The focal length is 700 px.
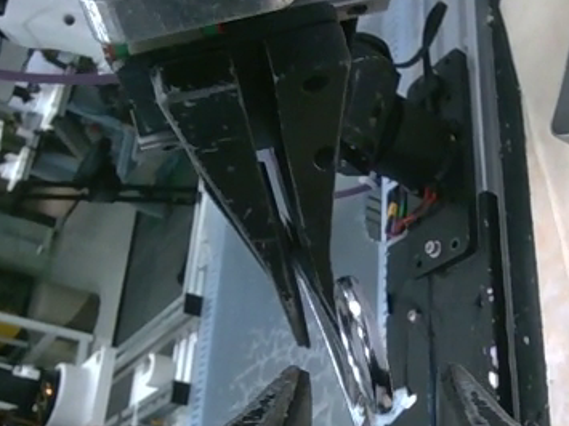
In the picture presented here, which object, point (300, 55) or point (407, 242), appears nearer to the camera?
point (300, 55)

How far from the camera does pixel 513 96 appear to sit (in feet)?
1.747

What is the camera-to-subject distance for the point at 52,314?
465.6 centimetres

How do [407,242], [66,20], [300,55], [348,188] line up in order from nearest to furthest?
[300,55] < [66,20] < [407,242] < [348,188]

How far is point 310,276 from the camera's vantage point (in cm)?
24.4

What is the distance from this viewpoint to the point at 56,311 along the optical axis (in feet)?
15.287

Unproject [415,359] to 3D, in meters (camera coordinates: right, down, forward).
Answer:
(0.099, 0.110, 0.507)

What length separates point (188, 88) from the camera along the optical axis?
19.0cm

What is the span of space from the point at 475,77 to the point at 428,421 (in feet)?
0.931

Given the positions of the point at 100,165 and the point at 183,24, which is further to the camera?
the point at 100,165

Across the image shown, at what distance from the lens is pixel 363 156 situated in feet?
1.680

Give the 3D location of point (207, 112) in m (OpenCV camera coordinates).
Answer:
(-0.020, -0.027, 0.197)

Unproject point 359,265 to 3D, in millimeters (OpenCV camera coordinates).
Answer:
(69, 47, 624)

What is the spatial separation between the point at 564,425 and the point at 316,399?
0.272m

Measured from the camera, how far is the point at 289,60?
7.54 inches

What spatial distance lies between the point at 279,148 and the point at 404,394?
0.336 m

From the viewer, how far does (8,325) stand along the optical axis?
440.1 centimetres

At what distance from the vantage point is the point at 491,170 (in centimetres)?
52.1

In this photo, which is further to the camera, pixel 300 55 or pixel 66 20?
pixel 66 20

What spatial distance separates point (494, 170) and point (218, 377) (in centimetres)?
42.9

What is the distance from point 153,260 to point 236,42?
13.030 feet

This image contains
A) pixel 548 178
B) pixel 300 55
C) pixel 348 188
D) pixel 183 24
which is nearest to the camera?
pixel 183 24

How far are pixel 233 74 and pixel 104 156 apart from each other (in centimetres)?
353.0
